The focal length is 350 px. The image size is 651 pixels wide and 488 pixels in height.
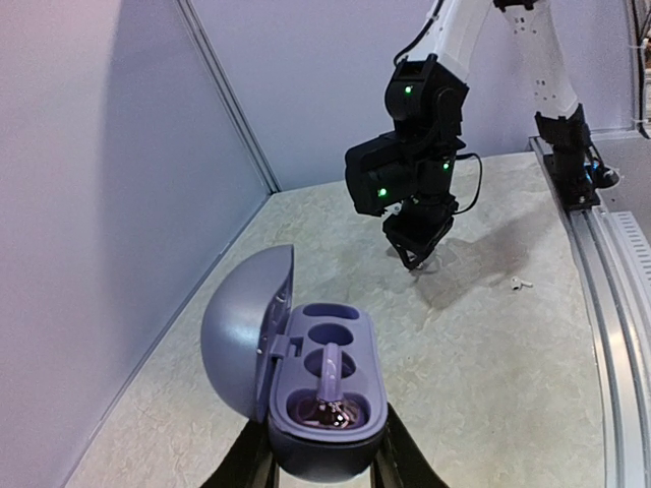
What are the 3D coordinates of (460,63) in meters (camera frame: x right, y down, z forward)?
(0.146, -0.187, 0.316)

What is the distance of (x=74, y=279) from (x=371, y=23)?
79.3 centimetres

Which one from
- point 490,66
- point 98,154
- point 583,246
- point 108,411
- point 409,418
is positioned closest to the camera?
point 409,418

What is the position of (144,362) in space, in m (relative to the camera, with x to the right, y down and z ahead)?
(-0.349, 0.241, 0.589)

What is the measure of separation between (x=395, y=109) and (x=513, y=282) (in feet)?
0.888

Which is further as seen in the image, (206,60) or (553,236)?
(206,60)

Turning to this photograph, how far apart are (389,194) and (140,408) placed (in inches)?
20.09

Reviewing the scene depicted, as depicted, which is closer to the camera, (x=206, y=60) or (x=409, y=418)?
(x=409, y=418)

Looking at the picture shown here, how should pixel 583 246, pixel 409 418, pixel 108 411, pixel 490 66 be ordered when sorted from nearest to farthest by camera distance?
pixel 409 418
pixel 583 246
pixel 108 411
pixel 490 66

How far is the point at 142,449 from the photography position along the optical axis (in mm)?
402

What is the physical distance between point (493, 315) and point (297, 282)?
0.338 metres

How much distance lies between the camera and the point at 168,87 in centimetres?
71.8

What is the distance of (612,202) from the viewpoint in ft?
1.428

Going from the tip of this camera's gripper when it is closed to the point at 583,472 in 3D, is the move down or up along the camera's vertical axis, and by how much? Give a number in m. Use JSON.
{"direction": "down", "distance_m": 0.157}

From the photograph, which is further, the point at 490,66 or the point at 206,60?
the point at 206,60

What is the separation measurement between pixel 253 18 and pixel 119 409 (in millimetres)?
909

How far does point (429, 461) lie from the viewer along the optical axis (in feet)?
0.925

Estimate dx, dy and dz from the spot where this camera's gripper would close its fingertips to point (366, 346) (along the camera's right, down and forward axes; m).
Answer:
(0.012, -0.022, 0.002)

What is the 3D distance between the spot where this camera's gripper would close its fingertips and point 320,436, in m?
0.033

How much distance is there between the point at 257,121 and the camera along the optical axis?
93.3 cm

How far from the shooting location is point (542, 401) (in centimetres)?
27.7

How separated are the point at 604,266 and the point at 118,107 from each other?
899mm

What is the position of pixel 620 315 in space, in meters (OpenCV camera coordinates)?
(0.355, 0.091, 0.300)

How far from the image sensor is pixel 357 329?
10.2 cm

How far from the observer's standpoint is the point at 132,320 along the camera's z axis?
59.9 centimetres

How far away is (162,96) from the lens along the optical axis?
701mm

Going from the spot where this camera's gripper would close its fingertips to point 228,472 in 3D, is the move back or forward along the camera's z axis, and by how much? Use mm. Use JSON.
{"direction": "back", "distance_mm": 33}
